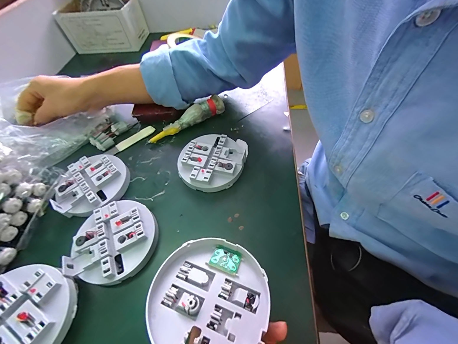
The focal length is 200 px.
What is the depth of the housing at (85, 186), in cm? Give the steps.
Edges: (51, 205), (125, 165)
Actual size ≈ 12.9 cm
Size in the image = √((125 − 51)² + (205 − 165)²) = 84 px
Depth = focal length × actual size ÷ size in the image = 200 × 12.9 ÷ 84 = 30.7 cm
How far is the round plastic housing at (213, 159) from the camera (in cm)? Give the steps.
Edges: (177, 161), (245, 161)
Actual size ≈ 11.0 cm
Size in the image = 245 − 177 = 68 px
Depth = focal length × actual size ÷ size in the image = 200 × 11.0 ÷ 68 = 32.4 cm
